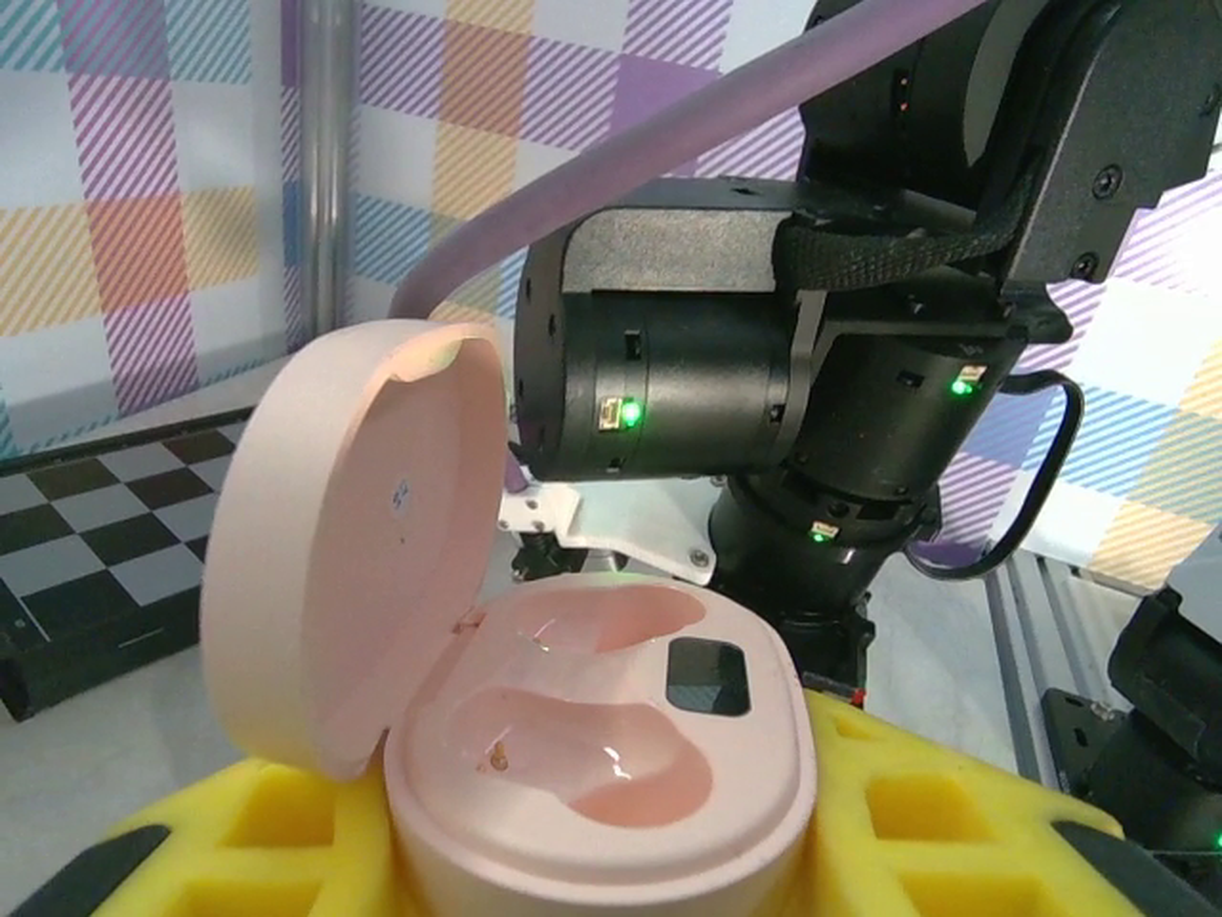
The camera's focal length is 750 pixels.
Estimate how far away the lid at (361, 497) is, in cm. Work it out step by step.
Real size ≈ 3.7 cm
Edge pixels: (295, 764), (406, 319)
Size in the image = √((406 − 295)² + (764 − 319)²) = 459 px
Distance = focal length × real size / size in the image = 750 × 3.7 / 459 = 6.0 cm
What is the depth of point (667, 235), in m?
0.152
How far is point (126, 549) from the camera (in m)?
0.417
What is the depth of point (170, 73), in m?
0.600
